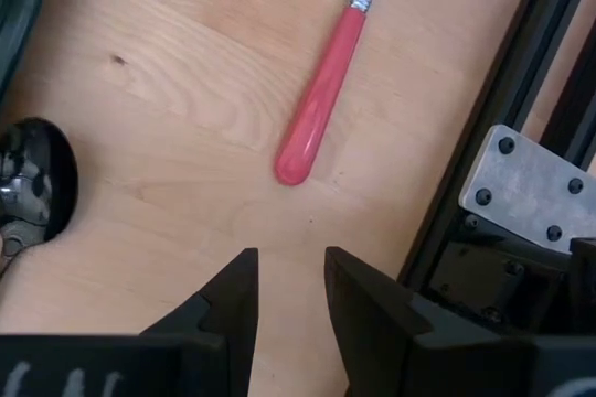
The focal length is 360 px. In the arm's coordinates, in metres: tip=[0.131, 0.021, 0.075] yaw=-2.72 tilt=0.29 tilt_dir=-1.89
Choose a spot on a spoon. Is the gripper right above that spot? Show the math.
Spoon: at (29, 193)
Where the gripper would land: (244, 212)
Offset right in the picture ≈ -0.097 m
Offset up in the picture ≈ 0.013 m
Picture right, in the arm's axes = (cos(yaw), sin(yaw)) = (cos(-2.72), sin(-2.72)) = (-0.912, -0.409)
Picture up, in the arm's axes = (-sin(yaw), cos(yaw)) = (0.409, -0.912)
Move = offset right × picture right + offset up × picture up = -0.097 × (-0.912, -0.409) + 0.013 × (0.409, -0.912) = (0.094, 0.028) m
Goal = tip + move = (0.131, 0.021) + (0.094, 0.028) = (0.225, 0.049) m
Distance to move = √(0.094² + 0.028²) = 0.098 m
Lined up (within 0.02 m)? 0.098 ≥ 0.02, so no
